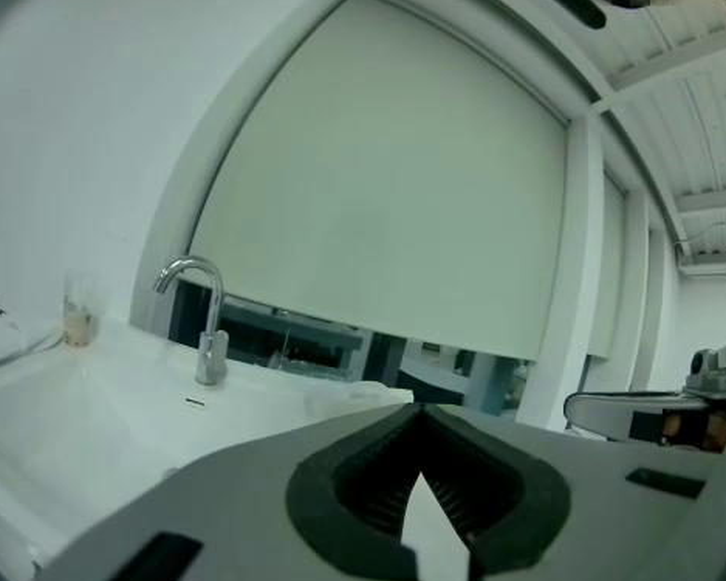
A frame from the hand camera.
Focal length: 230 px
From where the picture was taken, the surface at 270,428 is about 42 cm away.
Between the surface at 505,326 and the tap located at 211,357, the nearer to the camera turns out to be the tap located at 211,357.
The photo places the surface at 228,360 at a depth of 54 cm.
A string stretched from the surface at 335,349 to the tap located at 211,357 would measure 93 cm.
